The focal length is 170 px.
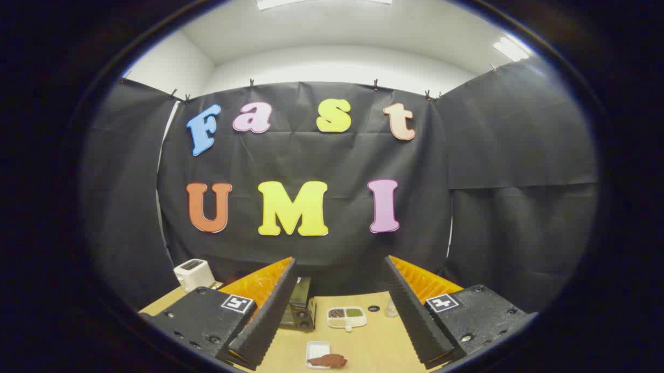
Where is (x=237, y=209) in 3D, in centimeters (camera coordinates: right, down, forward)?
(-49.3, 13.1, 80.7)

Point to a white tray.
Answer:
[316,349]

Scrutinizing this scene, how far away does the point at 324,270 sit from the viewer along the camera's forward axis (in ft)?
2.583

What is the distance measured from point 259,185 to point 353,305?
81.5cm

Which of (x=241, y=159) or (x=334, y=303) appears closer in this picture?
(x=334, y=303)

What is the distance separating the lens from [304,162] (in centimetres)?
87.0

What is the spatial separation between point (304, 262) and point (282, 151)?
65.4cm

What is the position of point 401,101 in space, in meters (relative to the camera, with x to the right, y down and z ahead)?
(0.431, -0.628, 0.920)

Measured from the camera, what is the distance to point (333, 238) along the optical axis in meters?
0.824

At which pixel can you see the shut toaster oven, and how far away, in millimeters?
[300, 311], 387 millimeters

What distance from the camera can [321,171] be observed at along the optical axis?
875 mm

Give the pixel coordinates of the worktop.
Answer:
(380, 346)

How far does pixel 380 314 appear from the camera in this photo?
0.517 meters

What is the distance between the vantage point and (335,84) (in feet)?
2.977

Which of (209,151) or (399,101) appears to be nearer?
(209,151)

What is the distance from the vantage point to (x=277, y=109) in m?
0.871

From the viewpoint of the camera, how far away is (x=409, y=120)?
2.979ft

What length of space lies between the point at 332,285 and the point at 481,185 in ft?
3.186

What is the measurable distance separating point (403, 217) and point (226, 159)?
3.334 ft

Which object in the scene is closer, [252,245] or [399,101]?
[252,245]
